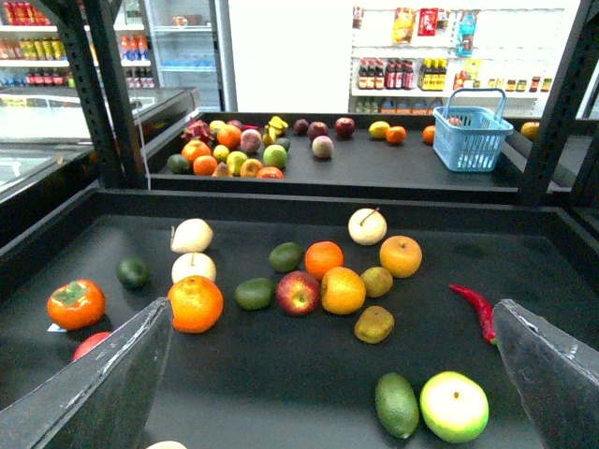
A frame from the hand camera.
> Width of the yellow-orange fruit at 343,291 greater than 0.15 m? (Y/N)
N
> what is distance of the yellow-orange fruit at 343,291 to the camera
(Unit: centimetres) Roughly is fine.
Approx. 67 cm
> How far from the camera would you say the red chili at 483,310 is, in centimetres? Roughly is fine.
Approx. 67 cm
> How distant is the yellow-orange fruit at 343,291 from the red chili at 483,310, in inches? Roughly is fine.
Approx. 10 in
